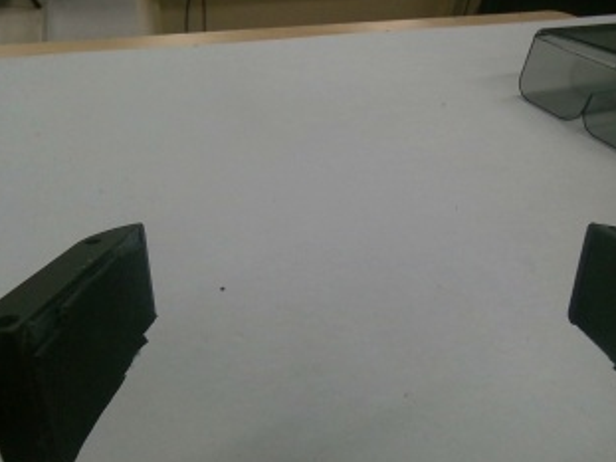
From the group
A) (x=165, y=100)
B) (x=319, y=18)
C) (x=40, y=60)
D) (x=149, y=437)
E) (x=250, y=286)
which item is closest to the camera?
(x=149, y=437)

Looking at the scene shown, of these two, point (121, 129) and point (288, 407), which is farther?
point (121, 129)

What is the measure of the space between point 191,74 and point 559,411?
0.311m

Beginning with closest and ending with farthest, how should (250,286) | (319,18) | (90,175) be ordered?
1. (250,286)
2. (90,175)
3. (319,18)

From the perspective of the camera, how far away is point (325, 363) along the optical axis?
0.470 feet

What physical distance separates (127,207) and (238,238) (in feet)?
0.182

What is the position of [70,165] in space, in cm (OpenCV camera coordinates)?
(-12.1, -3.3, 22.0)

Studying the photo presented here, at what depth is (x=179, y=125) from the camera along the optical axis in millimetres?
262

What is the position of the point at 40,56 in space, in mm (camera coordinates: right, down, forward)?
(-206, -135, 333)

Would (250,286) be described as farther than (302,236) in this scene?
No

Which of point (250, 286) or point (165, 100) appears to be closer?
point (250, 286)

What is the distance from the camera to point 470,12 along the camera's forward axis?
160.3cm

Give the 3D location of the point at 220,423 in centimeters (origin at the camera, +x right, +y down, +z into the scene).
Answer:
(-2.5, 5.6, 12.5)

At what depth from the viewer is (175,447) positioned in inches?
4.68

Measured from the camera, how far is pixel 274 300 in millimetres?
163

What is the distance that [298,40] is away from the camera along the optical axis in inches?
16.23

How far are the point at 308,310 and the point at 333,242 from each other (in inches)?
1.60

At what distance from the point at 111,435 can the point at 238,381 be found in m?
0.038

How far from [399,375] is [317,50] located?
0.330 m

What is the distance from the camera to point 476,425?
13.2cm

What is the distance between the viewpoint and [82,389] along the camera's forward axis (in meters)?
0.067

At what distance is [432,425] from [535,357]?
2.01 inches

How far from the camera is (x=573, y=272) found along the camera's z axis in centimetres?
18.8
